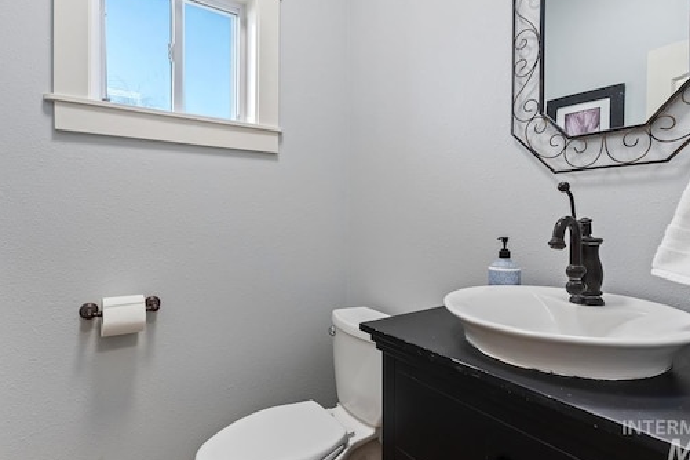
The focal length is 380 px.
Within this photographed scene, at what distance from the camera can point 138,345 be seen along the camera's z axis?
137 centimetres

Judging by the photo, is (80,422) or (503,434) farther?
(80,422)

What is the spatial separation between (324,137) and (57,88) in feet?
3.22

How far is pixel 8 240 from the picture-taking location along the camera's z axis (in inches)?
45.2

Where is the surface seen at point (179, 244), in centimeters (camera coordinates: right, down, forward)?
(-60, 5, 142)

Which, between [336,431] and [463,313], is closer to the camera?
[463,313]

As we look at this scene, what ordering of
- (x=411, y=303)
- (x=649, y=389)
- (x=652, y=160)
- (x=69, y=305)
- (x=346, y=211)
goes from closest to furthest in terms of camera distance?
(x=649, y=389)
(x=652, y=160)
(x=69, y=305)
(x=411, y=303)
(x=346, y=211)

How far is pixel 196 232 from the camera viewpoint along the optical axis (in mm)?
1454

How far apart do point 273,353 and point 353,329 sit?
0.43 meters

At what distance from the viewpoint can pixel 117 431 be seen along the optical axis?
135 cm

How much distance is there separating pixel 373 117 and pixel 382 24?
1.30ft

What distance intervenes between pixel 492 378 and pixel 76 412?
131 cm

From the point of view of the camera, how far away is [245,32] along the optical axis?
64.0 inches

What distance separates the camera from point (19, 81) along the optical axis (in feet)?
3.73

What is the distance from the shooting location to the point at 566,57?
1.03m

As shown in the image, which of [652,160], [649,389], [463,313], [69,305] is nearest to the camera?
[649,389]

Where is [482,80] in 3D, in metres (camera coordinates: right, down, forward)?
(0.46, -0.50, 1.24)

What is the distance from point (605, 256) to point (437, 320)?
46cm

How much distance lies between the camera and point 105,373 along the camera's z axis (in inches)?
51.9

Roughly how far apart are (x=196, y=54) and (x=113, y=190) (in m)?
0.68

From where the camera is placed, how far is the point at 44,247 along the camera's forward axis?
1198 millimetres

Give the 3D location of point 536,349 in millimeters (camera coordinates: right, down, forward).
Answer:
(319, 196, 645)

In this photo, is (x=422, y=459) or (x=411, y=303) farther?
(x=411, y=303)
